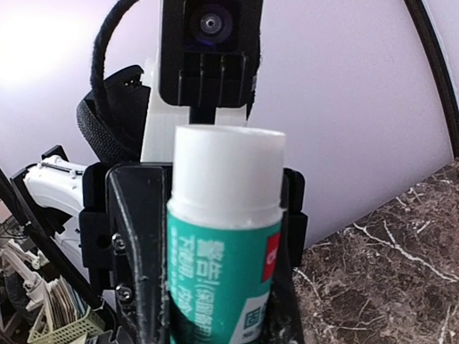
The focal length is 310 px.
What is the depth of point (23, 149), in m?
0.576
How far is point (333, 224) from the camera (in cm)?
65.6
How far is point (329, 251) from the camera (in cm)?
58.5
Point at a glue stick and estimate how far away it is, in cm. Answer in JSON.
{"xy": [223, 207], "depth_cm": 5.0}
